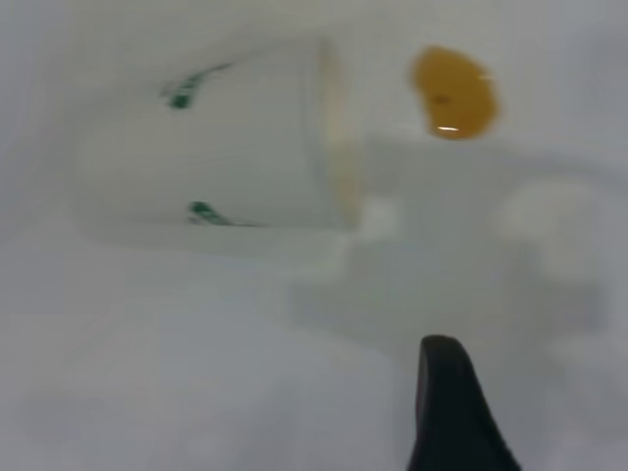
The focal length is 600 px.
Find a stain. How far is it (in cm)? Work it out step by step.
Position in the image: (453, 89)
Edge pixels: (438, 46), (472, 138)
Apparent size = sqrt((472 - 438)^2 + (138 - 46)^2) = 98 px
True size: about 5.2 cm
Distance from the camera = focal length * true size / apparent size = 600 * 5.2 / 98 = 31.8 cm
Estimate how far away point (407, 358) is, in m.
0.33
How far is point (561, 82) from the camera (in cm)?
31.8
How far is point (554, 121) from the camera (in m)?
0.32
